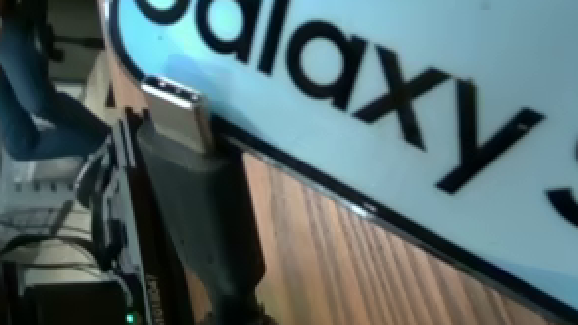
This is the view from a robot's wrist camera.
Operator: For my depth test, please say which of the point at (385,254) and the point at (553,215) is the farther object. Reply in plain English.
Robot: the point at (385,254)
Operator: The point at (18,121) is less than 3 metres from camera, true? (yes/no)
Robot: yes
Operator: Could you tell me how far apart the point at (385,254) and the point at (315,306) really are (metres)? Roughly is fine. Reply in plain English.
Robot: roughly 0.05 metres
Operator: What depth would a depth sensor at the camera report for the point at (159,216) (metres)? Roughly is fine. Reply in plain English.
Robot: Somewhere near 0.39 metres.
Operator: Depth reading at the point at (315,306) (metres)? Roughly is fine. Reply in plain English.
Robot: Estimated at 0.27 metres.
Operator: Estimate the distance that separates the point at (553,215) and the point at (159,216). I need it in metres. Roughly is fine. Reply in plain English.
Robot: About 0.35 metres, straight-line.
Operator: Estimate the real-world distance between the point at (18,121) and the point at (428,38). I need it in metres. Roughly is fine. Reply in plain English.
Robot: I get 2.36 metres.
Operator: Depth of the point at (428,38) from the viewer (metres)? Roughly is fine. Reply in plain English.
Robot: I'd say 0.05 metres.
